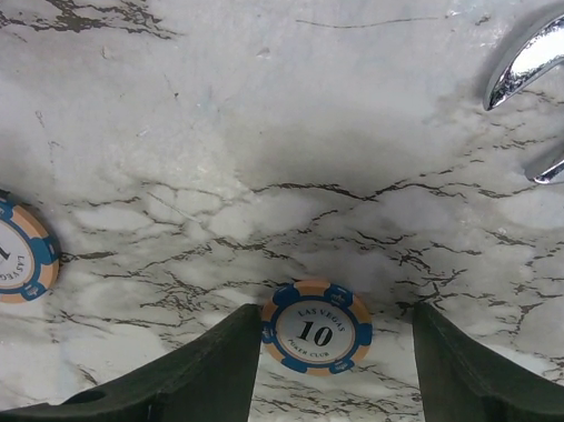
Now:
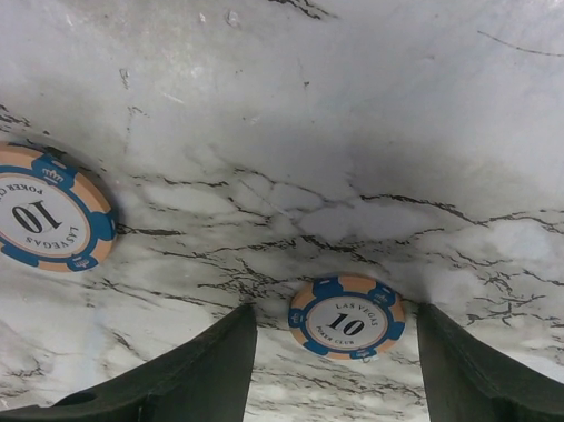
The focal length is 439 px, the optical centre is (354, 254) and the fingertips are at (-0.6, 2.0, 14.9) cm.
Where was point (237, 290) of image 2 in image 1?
[174, 306]
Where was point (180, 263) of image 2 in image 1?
[120, 284]
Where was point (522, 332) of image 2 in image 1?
[461, 316]
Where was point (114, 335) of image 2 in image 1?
[81, 372]
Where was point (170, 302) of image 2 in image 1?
[121, 328]
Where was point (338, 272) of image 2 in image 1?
[259, 273]
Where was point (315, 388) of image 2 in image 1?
[278, 412]
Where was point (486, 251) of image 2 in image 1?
[386, 227]
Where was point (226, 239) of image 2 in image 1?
[151, 253]
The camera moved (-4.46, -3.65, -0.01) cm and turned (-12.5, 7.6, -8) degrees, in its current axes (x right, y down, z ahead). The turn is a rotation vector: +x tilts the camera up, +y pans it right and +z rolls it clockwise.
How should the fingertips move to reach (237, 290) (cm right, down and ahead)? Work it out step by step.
Same point in image 1: (174, 306)
Lens distortion: small
With the camera's turn undone = (174, 306) rotated by (12.5, -7.6, 8) degrees = (102, 178)
Shift in x = 102 - 237 = -135 px
Pixels from centre = 102 - 354 = -252 px
Depth = (focal length * move right - pixels from centre * move ahead) / shift = (439 * (-4.46) - (-252) * (-0.01)) / (-135) = (-1957.94 - 2.52) / (-135) = -1960.46 / (-135) = 14.5 cm
Right of the camera = (x - centre x) * depth / focal length = (237 - 354) * 14.5 / 439 = -3.9 cm
Down from the camera = (y - centre y) * depth / focal length = (290 - 254) * 14.5 / 439 = 1.2 cm
From the fingertips = (right, down, depth) - fingertips = (-3.9, 1.2, 14.5) - (-0.6, 2.0, 14.9) = (-3.3, -0.8, -0.4) cm
Between the fingers? maybe
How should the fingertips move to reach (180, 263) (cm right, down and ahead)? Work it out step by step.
Same point in image 1: (120, 284)
Lens distortion: small
With the camera's turn undone = (120, 284) rotated by (12.5, -7.6, 8) degrees = (39, 145)
Shift in x = 39 - 180 = -141 px
Pixels from centre = 39 - 354 = -315 px
Depth = (focal length * move right - pixels from centre * move ahead) / shift = (439 * (-4.46) - (-315) * (-0.01)) / (-141) = (-1957.94 - 3.15) / (-141) = -1961.09 / (-141) = 13.9 cm
Right of the camera = (x - centre x) * depth / focal length = (180 - 354) * 13.9 / 439 = -5.5 cm
Down from the camera = (y - centre y) * depth / focal length = (263 - 254) * 13.9 / 439 = 0.3 cm
From the fingertips = (right, down, depth) - fingertips = (-5.5, 0.3, 13.9) - (-0.6, 2.0, 14.9) = (-4.9, -1.7, -1.0) cm
Between the fingers? no
